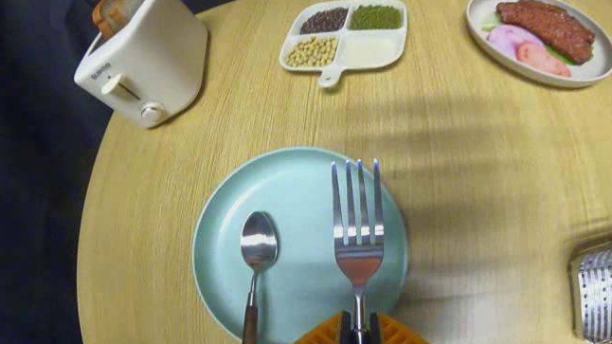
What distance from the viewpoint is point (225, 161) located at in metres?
0.364

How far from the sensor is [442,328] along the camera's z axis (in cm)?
21.4

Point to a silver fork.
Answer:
(358,226)

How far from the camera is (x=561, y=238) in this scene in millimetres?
202

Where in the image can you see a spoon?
[257,245]

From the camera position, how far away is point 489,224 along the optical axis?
0.773 ft

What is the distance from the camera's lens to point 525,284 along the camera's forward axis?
0.201 meters

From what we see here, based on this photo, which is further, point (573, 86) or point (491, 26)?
point (491, 26)

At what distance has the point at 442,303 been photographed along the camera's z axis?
22.3cm

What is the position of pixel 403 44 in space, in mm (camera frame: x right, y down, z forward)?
(107, -175, 325)

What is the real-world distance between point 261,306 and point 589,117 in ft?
1.348

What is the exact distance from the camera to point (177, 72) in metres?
0.378

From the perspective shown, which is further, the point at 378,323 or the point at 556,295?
the point at 556,295

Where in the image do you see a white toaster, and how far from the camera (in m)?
(145, 61), 0.327 m

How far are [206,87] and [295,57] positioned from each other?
150 mm

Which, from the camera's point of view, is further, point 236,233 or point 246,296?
point 236,233

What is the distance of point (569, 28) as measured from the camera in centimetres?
23.8

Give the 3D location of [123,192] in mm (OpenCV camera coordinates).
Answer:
(-281, 30, 415)

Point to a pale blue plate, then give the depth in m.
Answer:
[297, 293], 0.264 m

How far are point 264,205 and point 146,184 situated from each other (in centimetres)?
21.0

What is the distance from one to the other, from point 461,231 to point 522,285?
0.081 meters

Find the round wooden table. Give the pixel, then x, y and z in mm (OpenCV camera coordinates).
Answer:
(486,160), at (168, -15, 257)
